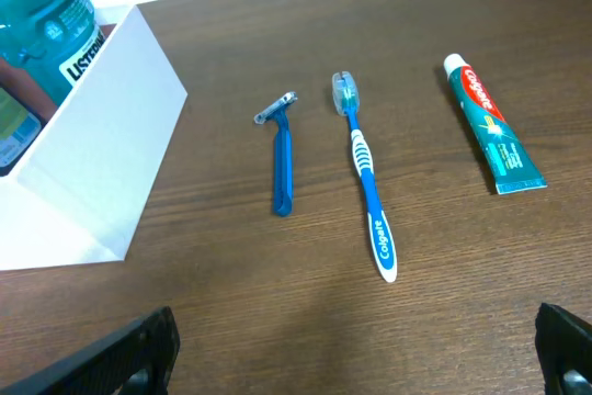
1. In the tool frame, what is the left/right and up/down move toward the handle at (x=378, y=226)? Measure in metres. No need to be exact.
right by 0.02 m / down by 0.04 m
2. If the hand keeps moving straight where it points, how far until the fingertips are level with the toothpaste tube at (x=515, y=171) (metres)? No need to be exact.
approximately 0.16 m
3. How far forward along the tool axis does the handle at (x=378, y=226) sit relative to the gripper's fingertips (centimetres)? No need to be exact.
approximately 13 cm
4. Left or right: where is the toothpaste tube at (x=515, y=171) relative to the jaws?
right
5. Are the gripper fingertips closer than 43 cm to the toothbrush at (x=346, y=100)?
yes
